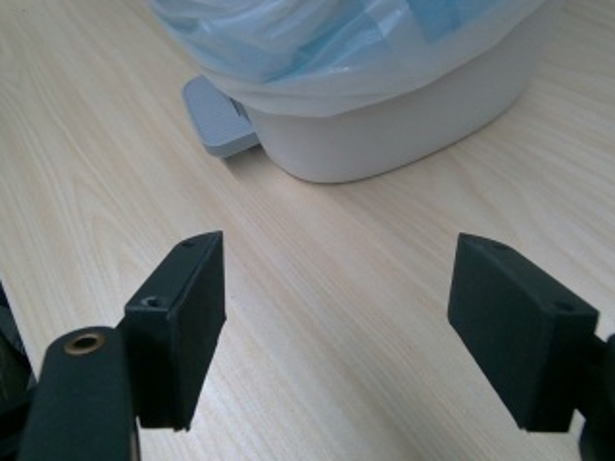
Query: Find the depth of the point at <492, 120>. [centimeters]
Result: 25.0 centimeters
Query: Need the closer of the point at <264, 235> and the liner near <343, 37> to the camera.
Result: The liner near <343, 37>
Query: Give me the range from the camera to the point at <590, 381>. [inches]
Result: 2.7 inches
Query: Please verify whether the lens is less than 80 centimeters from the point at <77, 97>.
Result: Yes
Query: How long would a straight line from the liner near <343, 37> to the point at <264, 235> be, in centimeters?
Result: 12.3 centimeters
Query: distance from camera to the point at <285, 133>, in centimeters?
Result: 20.8 centimeters
